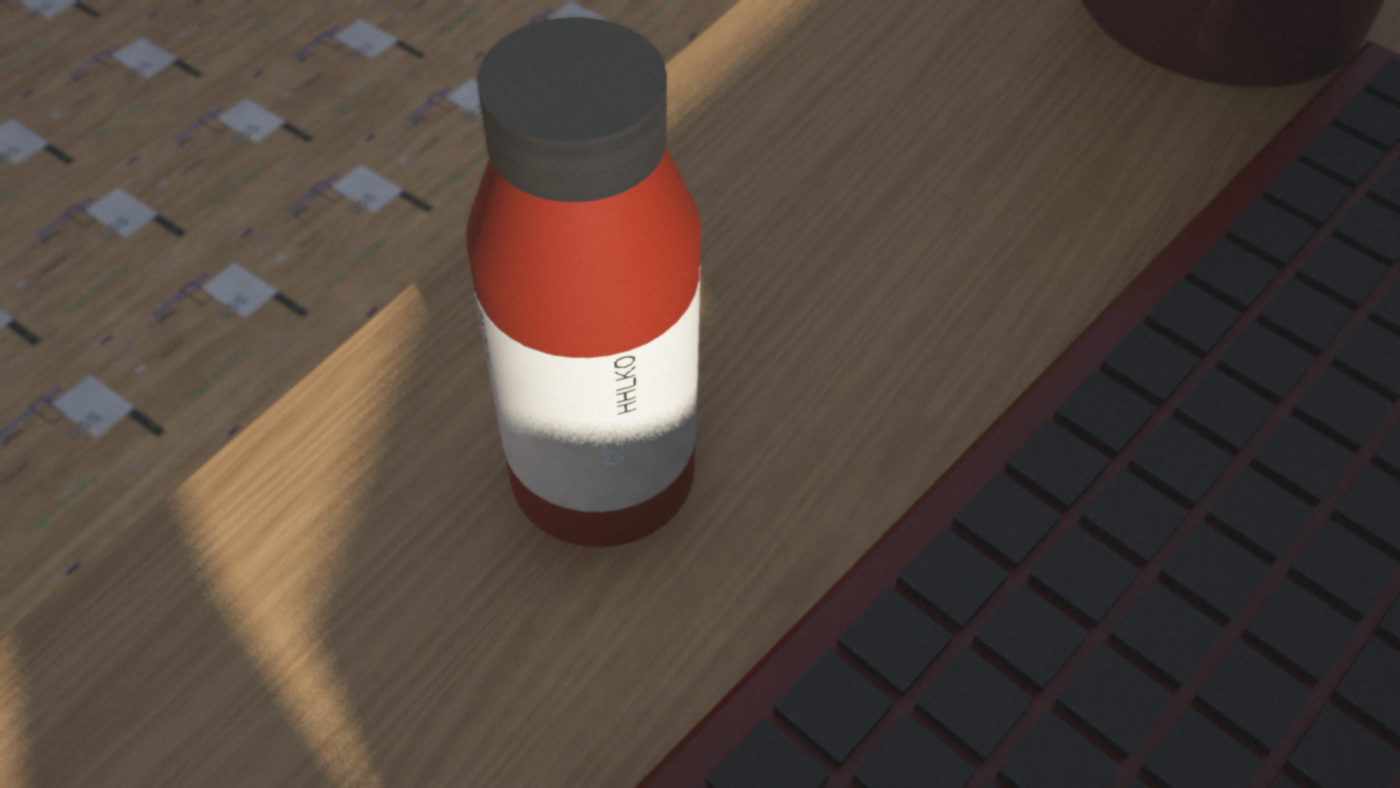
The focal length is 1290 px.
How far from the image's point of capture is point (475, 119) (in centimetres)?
151.0

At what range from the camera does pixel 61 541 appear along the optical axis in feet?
3.82

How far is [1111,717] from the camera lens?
0.24 meters

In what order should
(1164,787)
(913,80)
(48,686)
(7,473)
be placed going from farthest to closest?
(7,473), (913,80), (48,686), (1164,787)

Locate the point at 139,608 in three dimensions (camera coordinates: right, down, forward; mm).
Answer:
(-118, 45, 271)

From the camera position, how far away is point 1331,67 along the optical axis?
1.247ft

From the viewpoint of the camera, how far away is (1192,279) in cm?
31.2

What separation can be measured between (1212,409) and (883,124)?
0.420 ft

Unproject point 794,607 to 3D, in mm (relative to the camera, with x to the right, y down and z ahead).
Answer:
(20, 45, 274)

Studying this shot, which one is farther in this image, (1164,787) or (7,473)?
(7,473)

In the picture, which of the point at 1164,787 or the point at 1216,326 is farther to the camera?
the point at 1216,326

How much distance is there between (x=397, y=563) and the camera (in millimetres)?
279

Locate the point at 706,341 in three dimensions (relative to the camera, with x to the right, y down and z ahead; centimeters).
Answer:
(0.2, -1.3, 31.7)

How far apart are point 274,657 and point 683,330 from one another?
0.362 ft

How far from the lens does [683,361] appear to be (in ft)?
0.81

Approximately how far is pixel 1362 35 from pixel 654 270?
270mm

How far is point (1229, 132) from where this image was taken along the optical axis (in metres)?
0.37

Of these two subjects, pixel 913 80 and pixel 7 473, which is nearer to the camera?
pixel 913 80

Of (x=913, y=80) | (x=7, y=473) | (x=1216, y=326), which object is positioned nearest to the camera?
(x=1216, y=326)

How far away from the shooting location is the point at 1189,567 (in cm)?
26.2

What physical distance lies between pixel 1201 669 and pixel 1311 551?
37 mm

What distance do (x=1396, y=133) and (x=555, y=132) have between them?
254 millimetres

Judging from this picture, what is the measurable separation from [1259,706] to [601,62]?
6.69 inches
